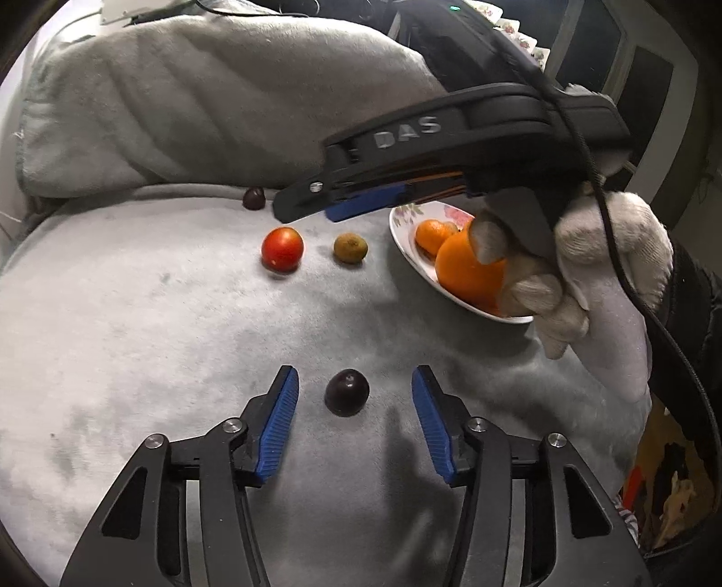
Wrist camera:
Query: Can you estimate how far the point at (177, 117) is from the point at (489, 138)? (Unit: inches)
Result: About 10.0 in
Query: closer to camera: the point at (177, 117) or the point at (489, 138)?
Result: The point at (489, 138)
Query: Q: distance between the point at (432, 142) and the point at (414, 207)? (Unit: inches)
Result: About 8.8 in
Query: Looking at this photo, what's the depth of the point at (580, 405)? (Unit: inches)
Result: About 7.5 in
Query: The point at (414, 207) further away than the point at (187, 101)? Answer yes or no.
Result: Yes
